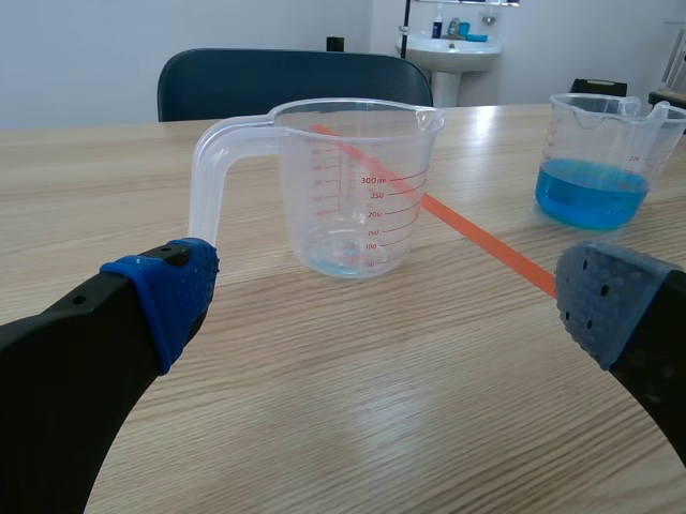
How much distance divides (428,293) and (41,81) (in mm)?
1429

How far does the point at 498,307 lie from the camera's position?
0.235m

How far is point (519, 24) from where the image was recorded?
6.840 feet

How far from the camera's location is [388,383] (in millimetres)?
183

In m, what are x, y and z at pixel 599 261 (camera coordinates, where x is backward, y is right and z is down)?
(-0.092, 0.055, -0.001)

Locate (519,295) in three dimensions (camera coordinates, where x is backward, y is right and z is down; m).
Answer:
(-0.246, 0.101, 0.018)

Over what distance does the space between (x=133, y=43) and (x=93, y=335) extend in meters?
1.473

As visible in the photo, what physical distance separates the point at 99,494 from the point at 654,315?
0.164 metres

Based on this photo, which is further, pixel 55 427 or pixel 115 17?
pixel 115 17

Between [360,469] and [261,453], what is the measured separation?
36mm

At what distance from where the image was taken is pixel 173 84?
59.0 centimetres

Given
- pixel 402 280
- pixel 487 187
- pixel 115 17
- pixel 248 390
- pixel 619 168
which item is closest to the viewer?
pixel 248 390

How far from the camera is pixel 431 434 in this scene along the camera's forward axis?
6.37 inches

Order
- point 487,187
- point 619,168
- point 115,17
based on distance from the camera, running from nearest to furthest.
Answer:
point 619,168 < point 487,187 < point 115,17

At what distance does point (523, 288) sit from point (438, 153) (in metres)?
0.273

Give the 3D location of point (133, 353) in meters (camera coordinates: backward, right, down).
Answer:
(-0.083, -0.042, 0.018)

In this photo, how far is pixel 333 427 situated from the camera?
162 mm

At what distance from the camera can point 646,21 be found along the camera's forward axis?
2.177 m

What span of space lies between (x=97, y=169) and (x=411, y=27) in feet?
7.038

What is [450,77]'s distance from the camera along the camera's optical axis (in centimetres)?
208.6

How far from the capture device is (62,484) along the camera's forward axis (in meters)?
0.066

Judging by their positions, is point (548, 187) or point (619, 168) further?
point (548, 187)

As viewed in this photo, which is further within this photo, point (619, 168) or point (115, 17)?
point (115, 17)
